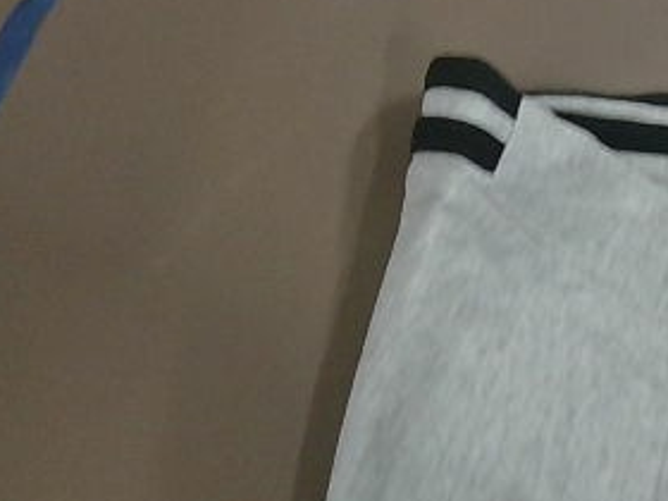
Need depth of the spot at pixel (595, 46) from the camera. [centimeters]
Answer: The camera is 39cm from the spot at pixel (595, 46).
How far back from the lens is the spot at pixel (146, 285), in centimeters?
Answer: Estimated at 33cm.
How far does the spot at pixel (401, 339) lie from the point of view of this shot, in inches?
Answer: Approximately 13in.
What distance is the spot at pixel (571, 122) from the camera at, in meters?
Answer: It's about 0.37m away.
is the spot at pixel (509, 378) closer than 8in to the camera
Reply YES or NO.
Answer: NO
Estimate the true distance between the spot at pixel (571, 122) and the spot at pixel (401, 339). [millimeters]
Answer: roughly 99mm
